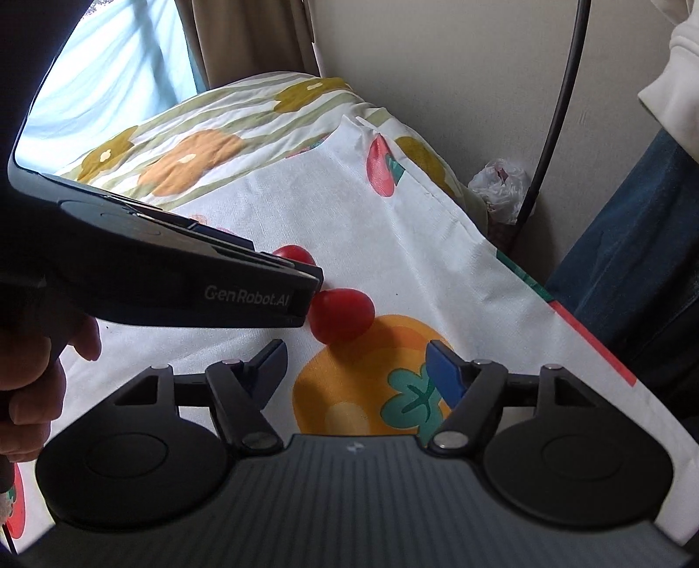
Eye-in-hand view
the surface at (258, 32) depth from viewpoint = 40.4 inches
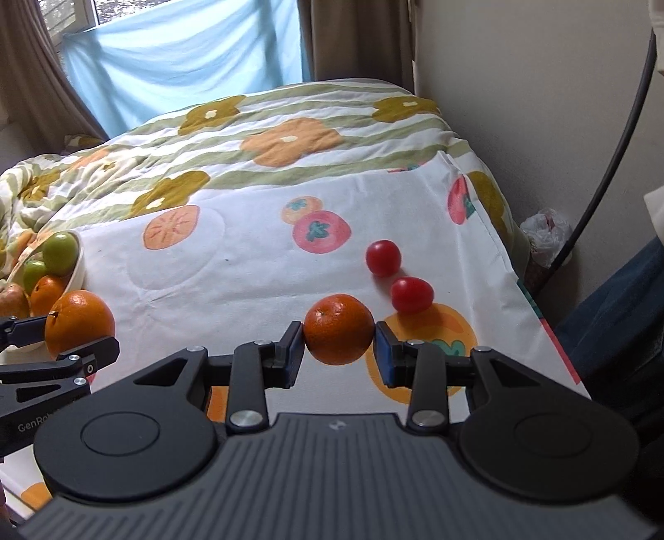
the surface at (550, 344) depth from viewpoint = 6.0 inches
